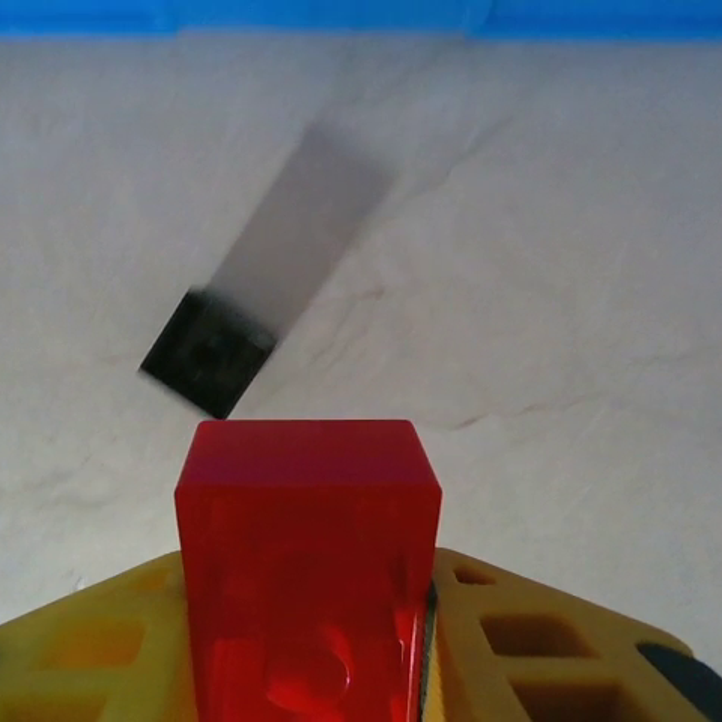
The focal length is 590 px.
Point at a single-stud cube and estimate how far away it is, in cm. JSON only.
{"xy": [310, 518], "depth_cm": 7.3}
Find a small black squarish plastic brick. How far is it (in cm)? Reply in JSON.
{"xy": [209, 352], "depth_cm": 18.3}
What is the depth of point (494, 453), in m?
0.20
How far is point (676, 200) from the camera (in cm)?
18.7
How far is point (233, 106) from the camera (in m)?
0.19
